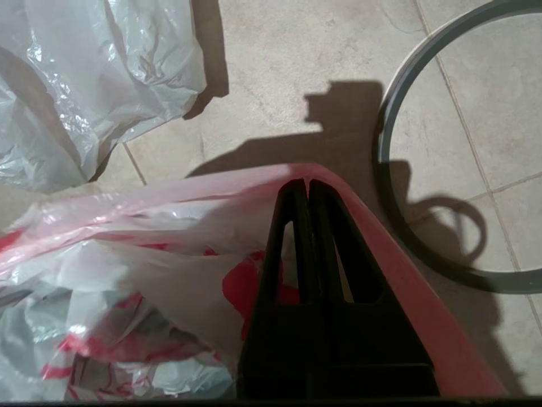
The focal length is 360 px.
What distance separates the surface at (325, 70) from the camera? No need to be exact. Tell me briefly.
It's 29 centimeters away.
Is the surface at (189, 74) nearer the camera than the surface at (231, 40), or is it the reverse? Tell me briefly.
The surface at (189, 74) is closest.
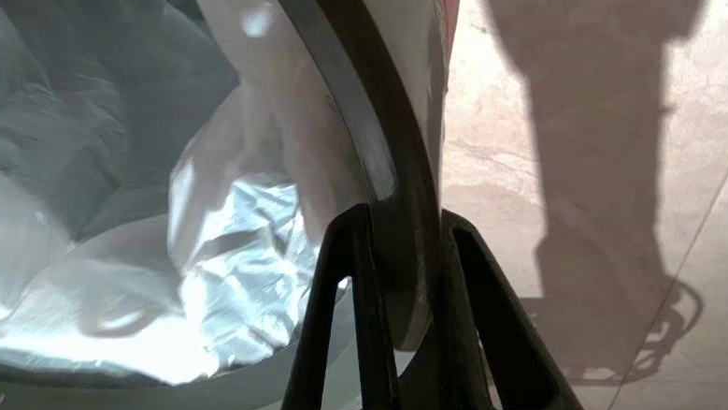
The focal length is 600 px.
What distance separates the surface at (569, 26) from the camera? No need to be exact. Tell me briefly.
It's 39 centimeters away.
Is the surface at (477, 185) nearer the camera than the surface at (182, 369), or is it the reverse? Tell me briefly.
The surface at (182, 369) is closest.
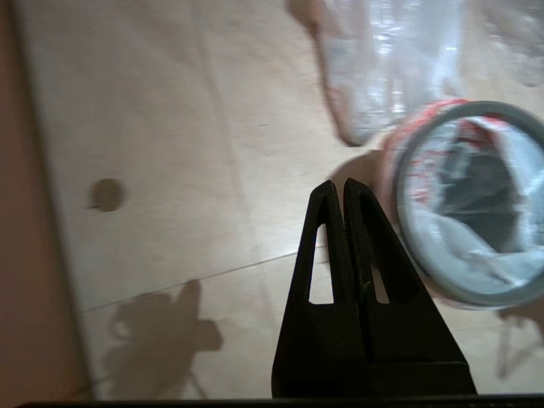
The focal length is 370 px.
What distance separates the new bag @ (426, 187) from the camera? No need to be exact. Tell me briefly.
It's 48 centimeters away.
